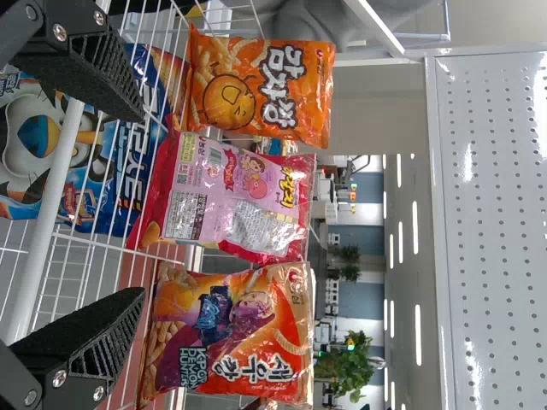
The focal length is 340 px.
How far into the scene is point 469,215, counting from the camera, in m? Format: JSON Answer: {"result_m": 0.424}
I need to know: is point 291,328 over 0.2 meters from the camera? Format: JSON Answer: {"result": true}
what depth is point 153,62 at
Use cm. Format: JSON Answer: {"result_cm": 46.3}
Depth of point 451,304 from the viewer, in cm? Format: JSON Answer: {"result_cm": 39.7}
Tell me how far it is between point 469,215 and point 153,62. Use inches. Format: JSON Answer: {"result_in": 18.4}
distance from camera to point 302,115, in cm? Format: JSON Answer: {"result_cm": 49.4}
